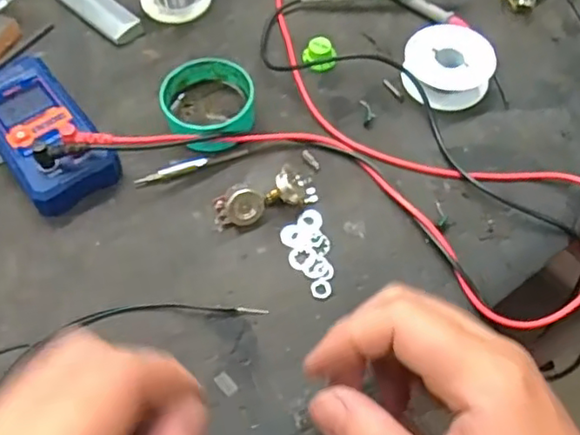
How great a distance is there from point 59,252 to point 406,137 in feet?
0.771

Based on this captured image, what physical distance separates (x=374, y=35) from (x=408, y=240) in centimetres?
18.2

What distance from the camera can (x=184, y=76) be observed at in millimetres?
428

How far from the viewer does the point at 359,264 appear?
373 mm

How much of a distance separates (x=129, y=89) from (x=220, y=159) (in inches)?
3.85

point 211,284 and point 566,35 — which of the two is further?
point 566,35

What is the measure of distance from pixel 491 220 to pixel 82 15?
340 mm

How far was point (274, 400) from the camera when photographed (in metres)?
0.333

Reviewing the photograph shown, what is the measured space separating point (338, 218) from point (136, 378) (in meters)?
0.200

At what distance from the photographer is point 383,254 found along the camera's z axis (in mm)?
377

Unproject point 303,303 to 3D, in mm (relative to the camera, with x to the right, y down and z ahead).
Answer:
(8, 50, 361)

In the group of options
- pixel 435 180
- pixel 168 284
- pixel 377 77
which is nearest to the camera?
pixel 168 284

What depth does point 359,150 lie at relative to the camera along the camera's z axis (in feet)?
1.360

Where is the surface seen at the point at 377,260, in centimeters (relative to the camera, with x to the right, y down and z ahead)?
(5.3, 2.6, 37.5)

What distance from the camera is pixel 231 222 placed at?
0.382 meters

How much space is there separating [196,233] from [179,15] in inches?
7.69

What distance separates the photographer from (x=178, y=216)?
0.391 metres

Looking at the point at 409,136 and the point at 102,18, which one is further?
the point at 102,18

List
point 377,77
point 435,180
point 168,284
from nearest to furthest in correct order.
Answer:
point 168,284
point 435,180
point 377,77

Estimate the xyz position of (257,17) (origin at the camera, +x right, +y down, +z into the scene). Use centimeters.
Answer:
(-2.5, -15.4, 48.1)

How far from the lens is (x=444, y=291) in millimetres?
366

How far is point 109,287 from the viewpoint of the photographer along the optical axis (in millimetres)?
366
